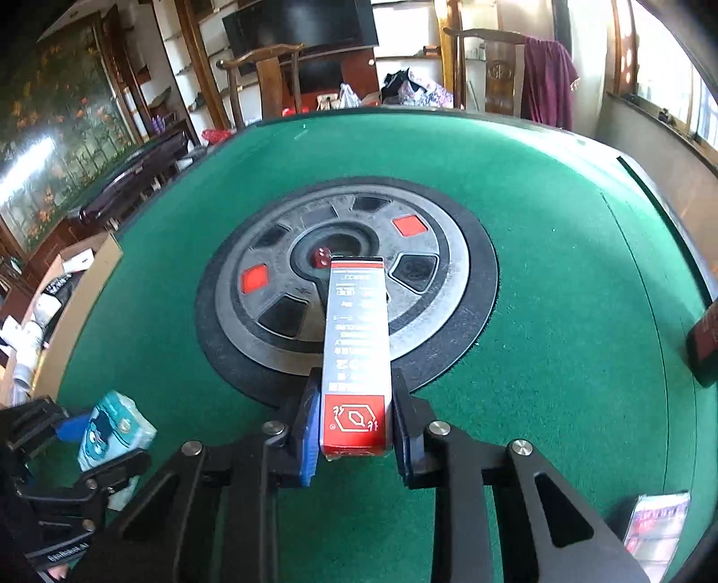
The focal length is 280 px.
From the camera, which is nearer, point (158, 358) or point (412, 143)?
point (158, 358)

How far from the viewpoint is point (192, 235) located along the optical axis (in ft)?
0.864

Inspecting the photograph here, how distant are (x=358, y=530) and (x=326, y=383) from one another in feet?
0.236

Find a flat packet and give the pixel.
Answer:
[654,524]

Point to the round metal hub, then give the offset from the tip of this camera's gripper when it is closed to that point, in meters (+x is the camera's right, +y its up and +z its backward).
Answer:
(350,242), offset (-0.005, 0.082, -0.075)

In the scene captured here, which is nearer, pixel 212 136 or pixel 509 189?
pixel 509 189

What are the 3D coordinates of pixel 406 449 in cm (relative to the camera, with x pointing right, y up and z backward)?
(1.5, -4.3, -7.2)

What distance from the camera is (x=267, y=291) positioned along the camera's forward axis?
0.187m

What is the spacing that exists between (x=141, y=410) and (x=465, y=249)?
0.851ft

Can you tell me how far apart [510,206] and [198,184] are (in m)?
0.436

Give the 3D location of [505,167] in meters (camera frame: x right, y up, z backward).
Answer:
(0.173, 0.158, -0.257)

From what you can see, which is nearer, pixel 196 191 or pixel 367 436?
pixel 367 436

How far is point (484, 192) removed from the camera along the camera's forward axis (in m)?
0.226

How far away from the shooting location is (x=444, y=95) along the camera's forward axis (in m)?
1.306

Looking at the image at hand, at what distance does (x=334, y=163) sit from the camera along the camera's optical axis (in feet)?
0.997

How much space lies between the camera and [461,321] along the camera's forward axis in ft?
0.491

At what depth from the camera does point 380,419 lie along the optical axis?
0.092 meters

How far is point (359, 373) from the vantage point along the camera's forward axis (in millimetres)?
102

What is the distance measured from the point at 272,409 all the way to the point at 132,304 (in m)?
0.204
